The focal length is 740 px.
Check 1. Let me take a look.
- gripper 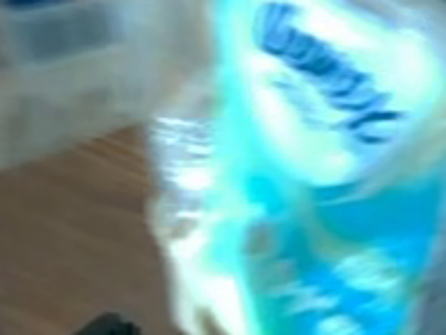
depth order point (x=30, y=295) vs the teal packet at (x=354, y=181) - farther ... Point (x=30, y=295)
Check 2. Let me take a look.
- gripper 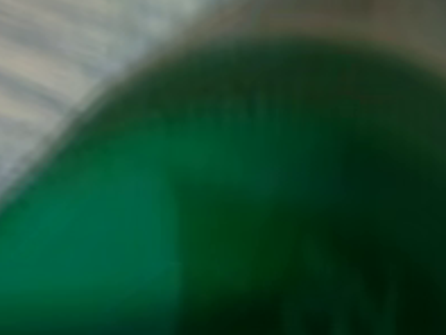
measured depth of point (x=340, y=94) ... 2.5in
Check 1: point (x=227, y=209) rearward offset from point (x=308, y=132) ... 1.0in
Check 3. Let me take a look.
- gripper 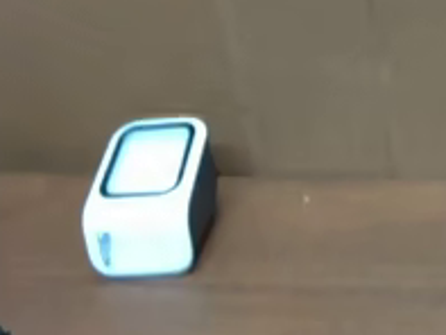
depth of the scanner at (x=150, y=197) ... 25.1in
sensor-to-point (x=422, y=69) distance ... 25.0in
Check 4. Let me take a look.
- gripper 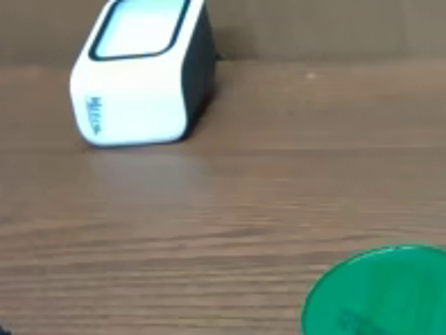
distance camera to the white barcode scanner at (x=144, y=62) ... 22.8in
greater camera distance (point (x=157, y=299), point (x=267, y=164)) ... Point (x=267, y=164)
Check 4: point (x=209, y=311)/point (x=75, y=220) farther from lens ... Point (x=75, y=220)
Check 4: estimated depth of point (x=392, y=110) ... 21.9in
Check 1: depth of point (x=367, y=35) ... 3.7in
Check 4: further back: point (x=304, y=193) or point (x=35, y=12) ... Point (x=35, y=12)
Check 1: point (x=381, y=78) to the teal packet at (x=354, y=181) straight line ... 0.6in
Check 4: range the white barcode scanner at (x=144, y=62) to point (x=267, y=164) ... 5.1in
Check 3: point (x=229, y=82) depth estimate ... 28.6in
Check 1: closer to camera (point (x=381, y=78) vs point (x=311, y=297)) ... Point (x=381, y=78)
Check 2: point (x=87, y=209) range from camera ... 2.6in
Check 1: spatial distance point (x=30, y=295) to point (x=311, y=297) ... 12.6in
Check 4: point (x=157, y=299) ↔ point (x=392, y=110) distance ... 9.4in
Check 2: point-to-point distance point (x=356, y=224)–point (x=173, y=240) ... 0.6in
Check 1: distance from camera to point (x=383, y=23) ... 3.7in
